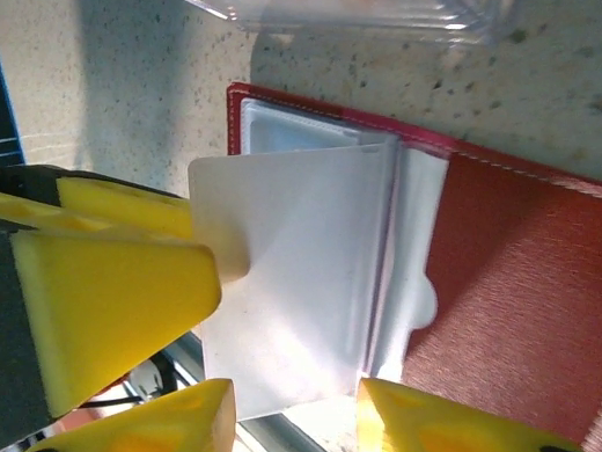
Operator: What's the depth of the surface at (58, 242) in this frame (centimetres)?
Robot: 7.8 centimetres
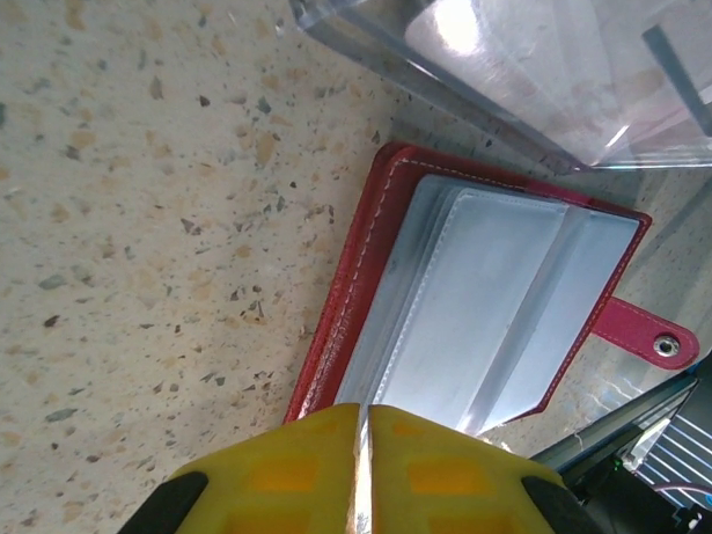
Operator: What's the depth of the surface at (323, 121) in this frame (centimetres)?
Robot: 8.2 centimetres
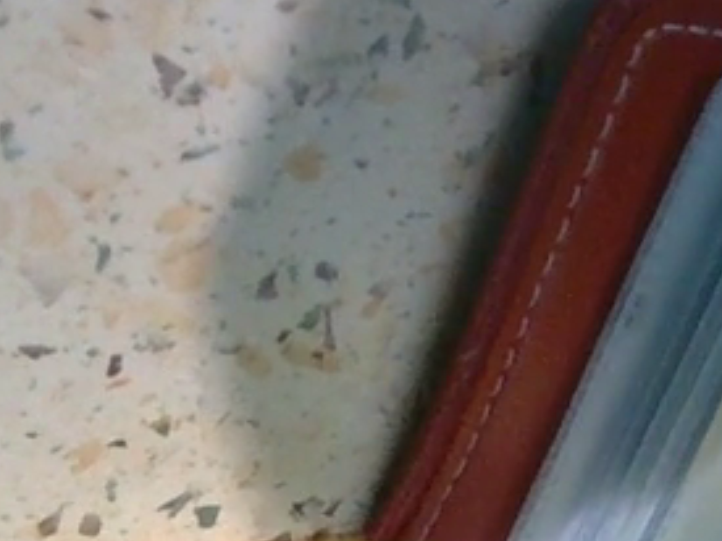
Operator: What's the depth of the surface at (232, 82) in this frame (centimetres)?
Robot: 6.5 centimetres
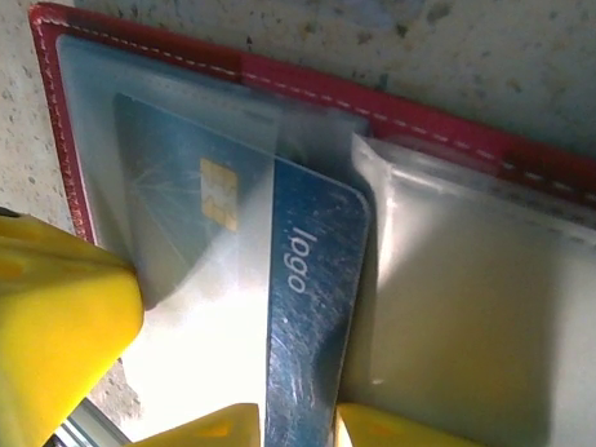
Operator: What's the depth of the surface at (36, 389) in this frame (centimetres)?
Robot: 8.7 centimetres
